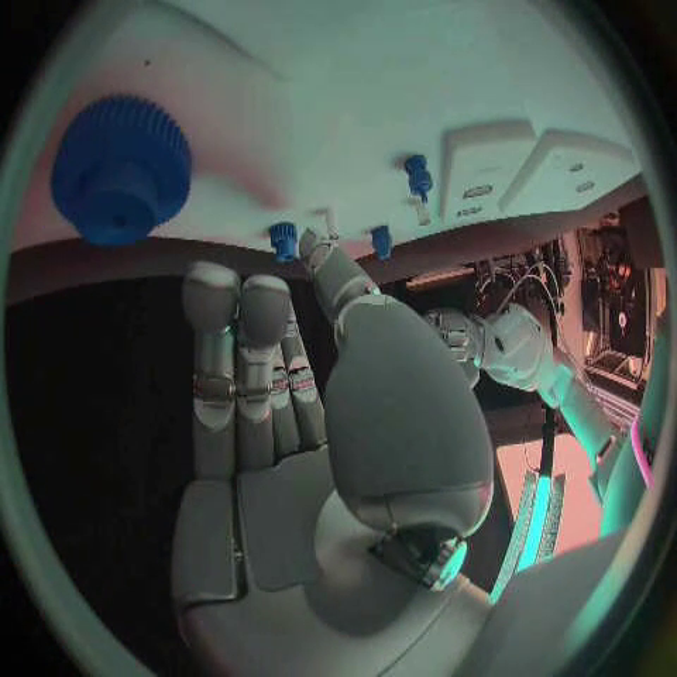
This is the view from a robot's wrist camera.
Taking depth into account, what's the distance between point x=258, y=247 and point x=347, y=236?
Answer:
~9.0 centimetres
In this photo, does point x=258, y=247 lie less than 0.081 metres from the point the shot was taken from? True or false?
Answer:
False
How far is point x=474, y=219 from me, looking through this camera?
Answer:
~15.8 centimetres
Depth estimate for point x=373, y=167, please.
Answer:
~9.3 centimetres
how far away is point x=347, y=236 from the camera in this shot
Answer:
~18.8 centimetres
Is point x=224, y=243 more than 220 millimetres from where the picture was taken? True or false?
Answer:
False
